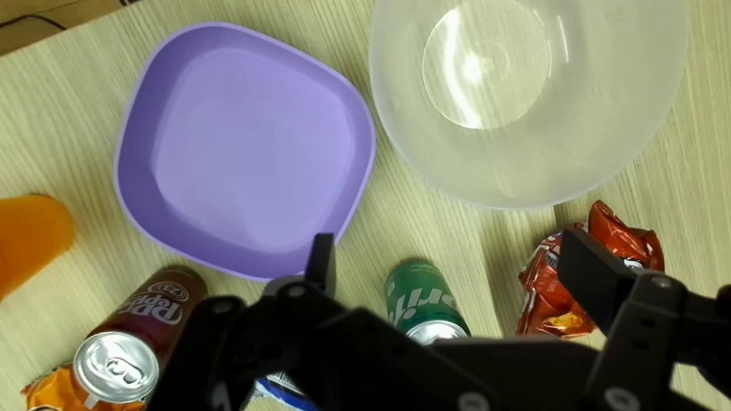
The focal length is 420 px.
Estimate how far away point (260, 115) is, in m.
0.339
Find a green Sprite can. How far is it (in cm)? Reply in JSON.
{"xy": [420, 291], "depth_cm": 31.4}
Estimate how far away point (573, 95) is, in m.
0.339
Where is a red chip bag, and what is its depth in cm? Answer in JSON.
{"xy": [556, 302], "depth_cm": 33.6}
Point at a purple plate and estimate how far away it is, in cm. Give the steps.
Location: (251, 154)
Edge pixels: (129, 106), (358, 201)
Span in the image = √((358 − 129)² + (201 − 106)²) = 248 px
Physical span ≈ 18.7 cm
Distance from the camera = focal length × physical span ÷ span in the image = 420 × 18.7 ÷ 248 = 31.7 cm
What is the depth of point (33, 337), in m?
0.375
